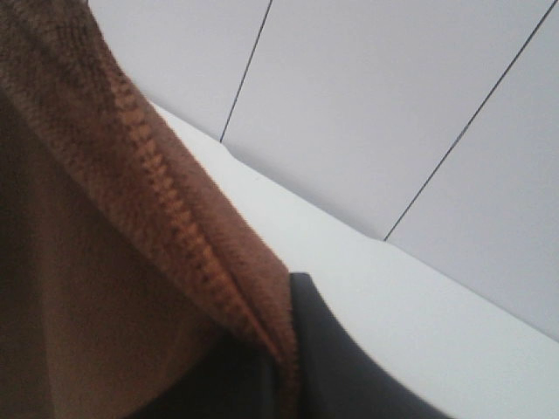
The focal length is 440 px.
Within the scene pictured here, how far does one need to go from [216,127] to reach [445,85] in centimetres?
37.0

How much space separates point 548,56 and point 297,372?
567mm

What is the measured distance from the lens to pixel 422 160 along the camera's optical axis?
629 mm

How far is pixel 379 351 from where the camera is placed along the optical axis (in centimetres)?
57.9

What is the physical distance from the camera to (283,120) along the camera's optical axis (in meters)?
0.68

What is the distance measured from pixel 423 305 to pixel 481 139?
10.39 inches

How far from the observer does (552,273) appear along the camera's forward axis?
64.5cm

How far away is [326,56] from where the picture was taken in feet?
1.98

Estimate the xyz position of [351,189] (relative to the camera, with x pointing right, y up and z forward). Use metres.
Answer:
(0.115, 0.007, 0.699)

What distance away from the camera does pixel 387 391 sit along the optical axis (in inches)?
2.65

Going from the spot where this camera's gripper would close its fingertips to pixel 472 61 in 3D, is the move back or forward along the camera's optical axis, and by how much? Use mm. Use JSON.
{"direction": "forward", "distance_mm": 422}

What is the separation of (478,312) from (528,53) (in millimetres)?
401

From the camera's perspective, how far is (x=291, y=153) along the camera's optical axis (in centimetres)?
70.5

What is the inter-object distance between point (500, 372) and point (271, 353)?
665mm

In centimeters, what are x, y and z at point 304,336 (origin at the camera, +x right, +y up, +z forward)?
(0.5, -2.8, 8.5)

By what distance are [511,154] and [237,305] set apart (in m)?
0.60

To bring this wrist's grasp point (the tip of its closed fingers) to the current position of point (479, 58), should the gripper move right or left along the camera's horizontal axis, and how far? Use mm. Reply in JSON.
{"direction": "right", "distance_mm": 243}

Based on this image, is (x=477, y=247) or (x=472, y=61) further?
(x=477, y=247)

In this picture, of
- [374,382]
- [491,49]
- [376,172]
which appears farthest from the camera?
[376,172]

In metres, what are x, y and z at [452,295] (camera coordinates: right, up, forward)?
(0.280, -0.164, 0.716)

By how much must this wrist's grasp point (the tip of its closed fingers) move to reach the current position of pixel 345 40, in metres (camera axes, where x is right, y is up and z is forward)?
(0.087, 0.236, 0.464)

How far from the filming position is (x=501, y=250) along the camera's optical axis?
65.7cm

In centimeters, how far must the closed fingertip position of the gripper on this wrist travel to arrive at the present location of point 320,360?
4.4

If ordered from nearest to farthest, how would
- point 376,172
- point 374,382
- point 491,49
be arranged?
point 374,382 < point 491,49 < point 376,172

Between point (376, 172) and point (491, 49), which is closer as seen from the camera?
point (491, 49)

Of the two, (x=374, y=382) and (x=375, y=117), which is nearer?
(x=374, y=382)

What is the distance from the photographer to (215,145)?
770 mm
